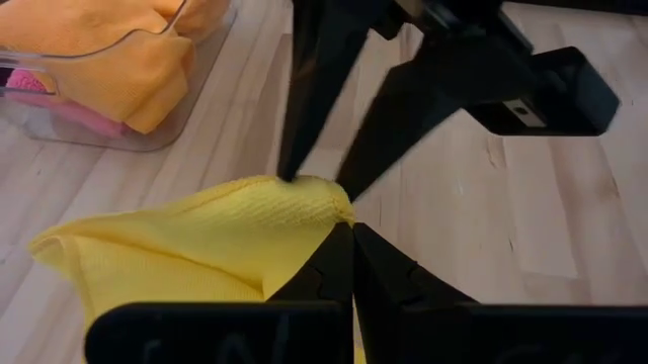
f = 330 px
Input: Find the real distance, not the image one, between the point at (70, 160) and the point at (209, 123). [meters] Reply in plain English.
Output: ~0.115 m
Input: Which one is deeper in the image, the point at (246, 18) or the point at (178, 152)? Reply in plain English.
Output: The point at (246, 18) is more distant.
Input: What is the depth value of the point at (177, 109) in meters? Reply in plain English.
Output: That's 0.303 m.
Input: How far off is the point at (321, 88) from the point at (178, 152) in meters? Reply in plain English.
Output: I'd say 0.219 m.
